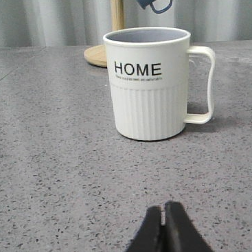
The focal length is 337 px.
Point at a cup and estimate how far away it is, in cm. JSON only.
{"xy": [150, 83], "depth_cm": 31.0}
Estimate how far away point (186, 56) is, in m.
0.32
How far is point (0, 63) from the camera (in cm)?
61.5
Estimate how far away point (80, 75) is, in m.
0.54
